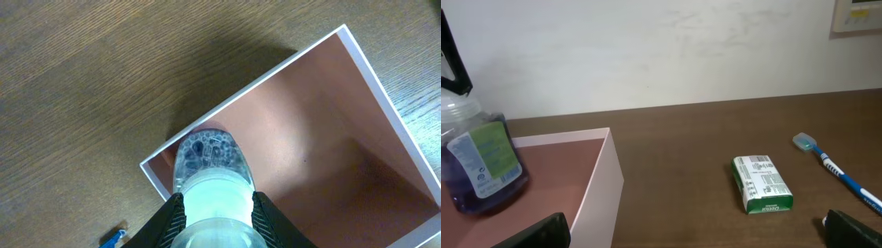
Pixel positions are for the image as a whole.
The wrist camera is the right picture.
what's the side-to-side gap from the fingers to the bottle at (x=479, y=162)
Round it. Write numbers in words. left twenty-two centimetres
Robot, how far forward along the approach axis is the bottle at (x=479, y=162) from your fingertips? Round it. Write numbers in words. sixteen centimetres
